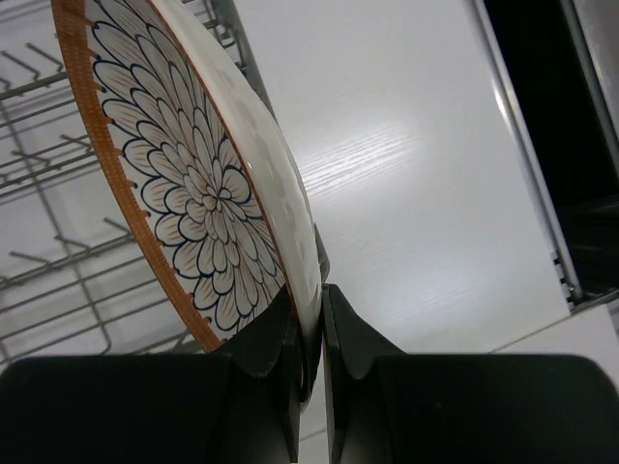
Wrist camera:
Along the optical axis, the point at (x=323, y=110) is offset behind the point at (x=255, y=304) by 25.2 cm.
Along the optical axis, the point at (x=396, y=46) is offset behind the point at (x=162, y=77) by 29.0 cm.
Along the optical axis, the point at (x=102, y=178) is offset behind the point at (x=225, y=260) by 21.1 cm.
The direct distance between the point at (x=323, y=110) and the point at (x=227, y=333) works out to 32.1 cm.
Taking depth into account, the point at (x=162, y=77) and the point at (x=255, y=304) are 12.2 cm apart.
